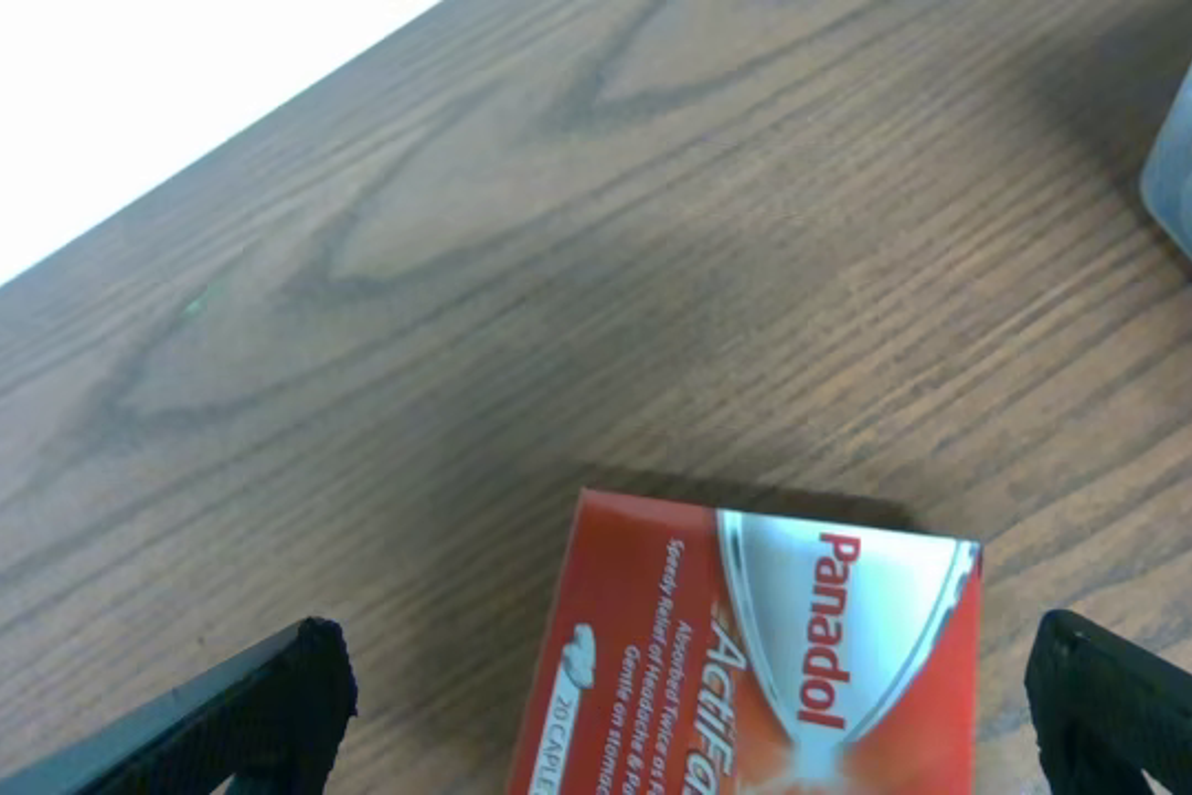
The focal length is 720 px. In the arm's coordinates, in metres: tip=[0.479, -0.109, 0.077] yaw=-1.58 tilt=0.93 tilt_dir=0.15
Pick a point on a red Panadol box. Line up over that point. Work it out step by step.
Red Panadol box: pixel (758, 661)
Where the gripper would land: (719, 686)
Gap right in the image ≈ 0.008 m
Gap up in the image ≈ 0.005 m
Image right, in the arm's axes = (cos(yaw), sin(yaw)) = (cos(-1.58), sin(-1.58)) = (-0.009, -1.000)
Image up, in the arm's axes = (-sin(yaw), cos(yaw)) = (1.000, -0.009)
Move = gap right × image right + gap up × image up = 0.008 × (-0.009, -1.000) + 0.005 × (1.000, -0.009) = (0.005, -0.008) m
Goal = tip + move = (0.479, -0.109) + (0.005, -0.008) = (0.484, -0.117) m
Length of the move = √(0.005² + (-0.008)²) = 0.009 m
Lined up already (within 0.02 m)? 0.009 < 0.02, so yes
